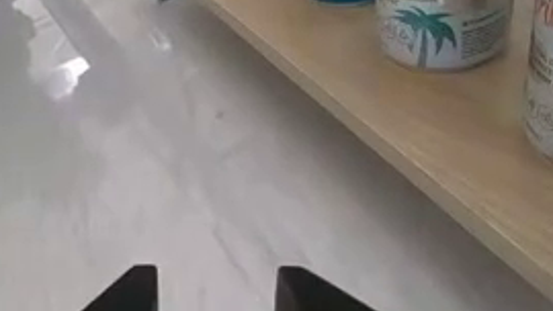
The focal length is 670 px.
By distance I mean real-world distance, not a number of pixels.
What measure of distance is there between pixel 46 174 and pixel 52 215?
0.120 ft

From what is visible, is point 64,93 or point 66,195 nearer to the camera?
point 66,195

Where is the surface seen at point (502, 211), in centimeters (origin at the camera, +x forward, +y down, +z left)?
(24.5, 2.0, -7.6)

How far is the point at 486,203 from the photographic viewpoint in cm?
24.9

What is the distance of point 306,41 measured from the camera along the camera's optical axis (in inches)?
13.92

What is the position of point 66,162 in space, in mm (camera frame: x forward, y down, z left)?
(385, 4, 126)

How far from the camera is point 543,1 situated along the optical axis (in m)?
0.236

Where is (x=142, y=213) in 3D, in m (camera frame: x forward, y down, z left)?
(0.343, 0.031, 0.071)

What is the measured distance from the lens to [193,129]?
0.389 meters

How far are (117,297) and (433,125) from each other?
0.214m

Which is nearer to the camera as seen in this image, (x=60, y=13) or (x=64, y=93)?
(x=64, y=93)

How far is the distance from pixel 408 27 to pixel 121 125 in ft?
0.603

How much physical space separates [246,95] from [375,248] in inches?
5.58

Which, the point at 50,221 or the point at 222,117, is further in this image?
the point at 222,117

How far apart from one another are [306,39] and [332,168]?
69 mm

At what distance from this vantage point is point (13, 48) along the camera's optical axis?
501 millimetres

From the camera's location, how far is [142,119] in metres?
0.406

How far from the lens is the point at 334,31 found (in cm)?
35.5

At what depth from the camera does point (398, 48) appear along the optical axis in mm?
318

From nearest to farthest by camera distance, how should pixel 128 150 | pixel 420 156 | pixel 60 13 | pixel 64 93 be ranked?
pixel 420 156
pixel 128 150
pixel 64 93
pixel 60 13

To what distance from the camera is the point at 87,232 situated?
33.8cm

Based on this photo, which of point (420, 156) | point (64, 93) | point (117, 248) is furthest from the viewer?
point (64, 93)

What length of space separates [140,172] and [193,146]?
34 mm
